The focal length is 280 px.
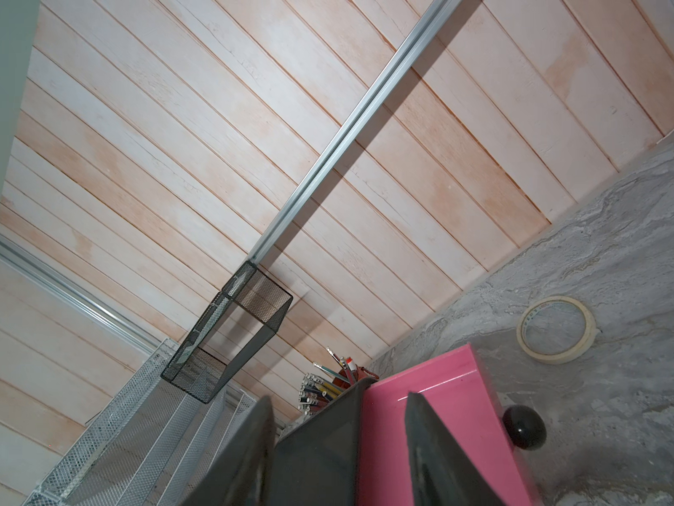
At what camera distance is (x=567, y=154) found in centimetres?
45.9

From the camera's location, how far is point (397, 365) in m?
0.616

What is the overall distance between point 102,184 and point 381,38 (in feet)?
2.247

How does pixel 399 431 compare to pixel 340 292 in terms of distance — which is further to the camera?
pixel 340 292

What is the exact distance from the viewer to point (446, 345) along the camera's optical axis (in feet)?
1.765

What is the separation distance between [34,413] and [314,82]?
2.907ft

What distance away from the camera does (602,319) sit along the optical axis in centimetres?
34.2

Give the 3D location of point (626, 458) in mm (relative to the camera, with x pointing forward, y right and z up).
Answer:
(259, 270, -178)

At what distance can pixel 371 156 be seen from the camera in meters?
0.535

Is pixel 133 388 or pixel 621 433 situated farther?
pixel 133 388

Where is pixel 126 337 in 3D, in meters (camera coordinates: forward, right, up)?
(0.824, -0.602, -0.224)

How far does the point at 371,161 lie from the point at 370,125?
0.061 m

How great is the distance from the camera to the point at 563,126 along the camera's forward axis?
0.444 metres

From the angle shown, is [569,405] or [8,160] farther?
[8,160]

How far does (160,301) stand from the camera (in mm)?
799

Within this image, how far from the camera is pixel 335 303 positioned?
0.705 m

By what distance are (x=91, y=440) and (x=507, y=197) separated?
920 mm

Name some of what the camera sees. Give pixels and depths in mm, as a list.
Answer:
- tape roll (556, 329): 382 mm
- pink drawer (465, 413): 282 mm
